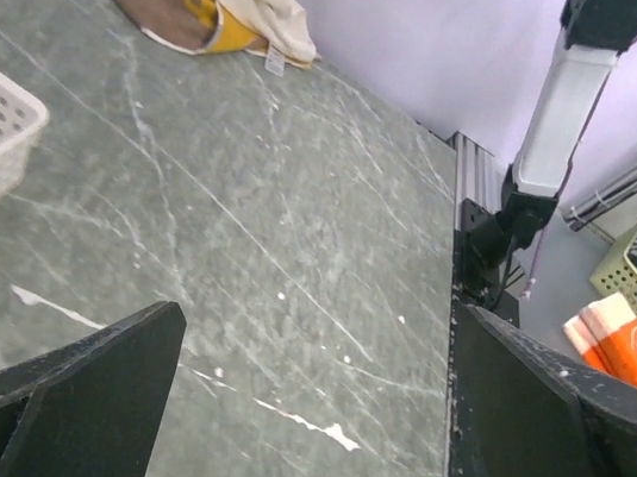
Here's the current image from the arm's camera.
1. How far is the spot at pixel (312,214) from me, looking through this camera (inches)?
Close to 24.7 inches.
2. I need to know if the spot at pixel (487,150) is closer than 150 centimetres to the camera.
yes
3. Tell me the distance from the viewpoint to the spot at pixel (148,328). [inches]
It's 5.1 inches away.
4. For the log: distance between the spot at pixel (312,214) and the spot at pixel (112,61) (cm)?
Approximately 28.7 centimetres.
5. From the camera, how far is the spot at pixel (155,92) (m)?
About 0.604 metres from the camera.
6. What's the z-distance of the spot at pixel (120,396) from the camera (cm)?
Depth: 11.2 centimetres.
